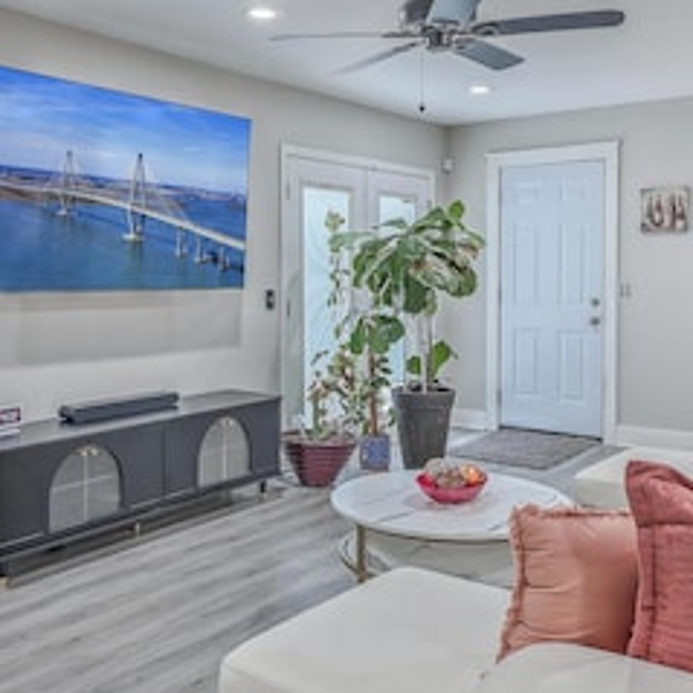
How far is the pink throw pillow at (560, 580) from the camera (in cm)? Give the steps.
Edge pixels: (570, 507), (570, 644)
Real size: about 25.8 cm
Size in the image = 644 - 507 = 137 px
Focal length: about 890 px
Distance from the camera = focal length * real size / size in the image = 890 * 25.8 / 137 = 167.6 cm
